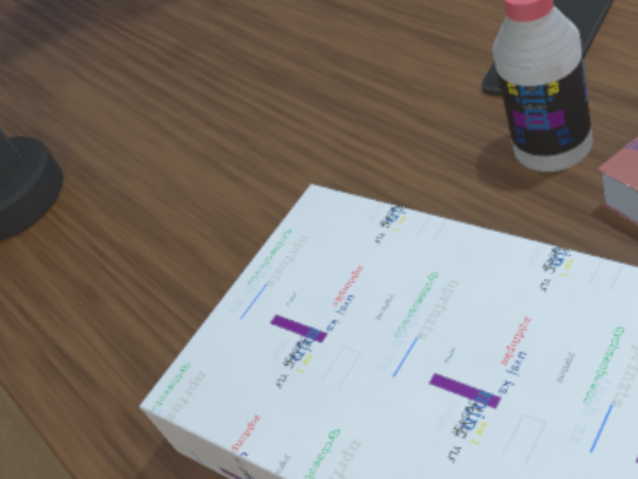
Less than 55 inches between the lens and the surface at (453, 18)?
yes
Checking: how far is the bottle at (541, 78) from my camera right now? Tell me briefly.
It's roughly 21.5 inches from the lens.
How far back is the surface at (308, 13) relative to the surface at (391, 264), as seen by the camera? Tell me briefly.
12.7 inches.
